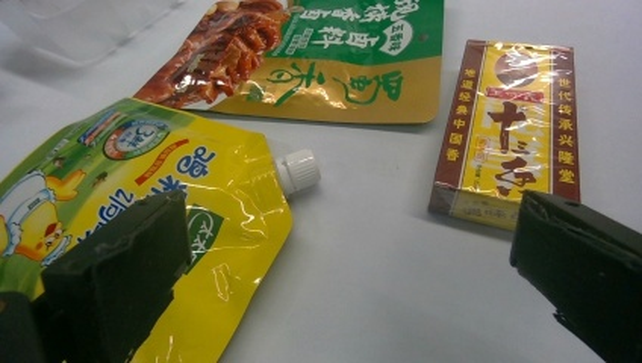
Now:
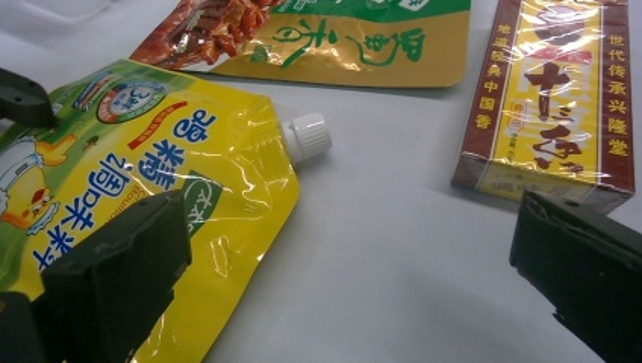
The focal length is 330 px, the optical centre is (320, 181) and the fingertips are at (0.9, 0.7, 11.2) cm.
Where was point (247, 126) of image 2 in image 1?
[244, 161]
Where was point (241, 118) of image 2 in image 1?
[238, 154]
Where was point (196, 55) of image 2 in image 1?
[196, 94]
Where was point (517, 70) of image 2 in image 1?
[481, 109]
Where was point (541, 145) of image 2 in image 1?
[502, 175]
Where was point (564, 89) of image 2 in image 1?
[521, 126]
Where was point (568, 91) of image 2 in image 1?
[525, 127]
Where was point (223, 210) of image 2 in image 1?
[223, 240]
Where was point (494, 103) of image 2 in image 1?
[462, 138]
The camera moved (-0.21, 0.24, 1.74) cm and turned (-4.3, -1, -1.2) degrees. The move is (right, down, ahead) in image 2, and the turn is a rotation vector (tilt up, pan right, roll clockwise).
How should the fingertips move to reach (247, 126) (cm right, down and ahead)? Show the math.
Match in image 1: (244, 161)
Lens distortion: small
Without the rotation = (244, 161) rotated by (4.3, 1, 1.2) degrees = (250, 135)
Disparity in y = 135 - 126 = 9 px, too small to triangulate
Estimated depth: about 16.6 cm
Right of the camera = (x - centre x) * depth / focal length = (247 - 320) * 16.6 / 330 = -3.7 cm
Down from the camera = (y - centre y) * depth / focal length = (126 - 181) * 16.6 / 330 = -2.8 cm
From the fingertips = (right, down, depth) - fingertips = (-3.7, -2.8, 16.6) - (0.9, 0.7, 11.2) = (-4.6, -3.5, 5.4) cm
If I closed now, would that point be between the fingertips? no
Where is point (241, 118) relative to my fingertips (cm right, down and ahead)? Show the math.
Match in image 1: (238, 154)
Lens distortion: small
Without the rotation = (238, 154) rotated by (4.3, 1, 1.2) degrees = (244, 127)
Disparity in y = 127 - 118 = 9 px, too small to triangulate
Estimated depth: about 17.0 cm
Right of the camera = (x - centre x) * depth / focal length = (241 - 320) * 17.0 / 330 = -4.1 cm
Down from the camera = (y - centre y) * depth / focal length = (118 - 181) * 17.0 / 330 = -3.2 cm
From the fingertips = (right, down, depth) - fingertips = (-4.1, -3.2, 17.0) - (0.9, 0.7, 11.2) = (-5.0, -3.9, 5.8) cm
If I closed now, would that point be between the fingertips? no
